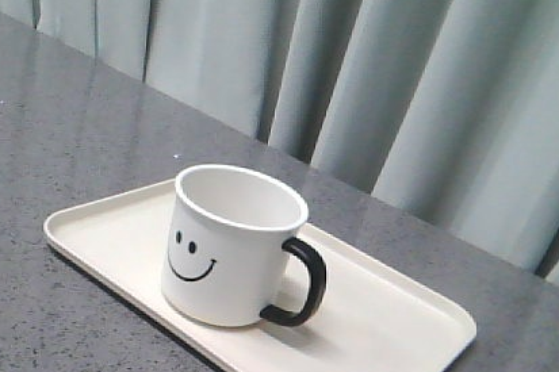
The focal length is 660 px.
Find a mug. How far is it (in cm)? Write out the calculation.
Pixel: (214, 261)
Edge pixels: (169, 238), (321, 259)
Size in the image = √((321 − 169)² + (259 − 238)²) = 153 px
True size ≈ 10.4 cm
Distance = focal length × true size ÷ size in the image = 660 × 10.4 ÷ 153 = 44.9 cm
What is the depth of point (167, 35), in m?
0.856
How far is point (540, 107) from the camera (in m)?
0.615
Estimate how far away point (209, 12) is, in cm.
79.0
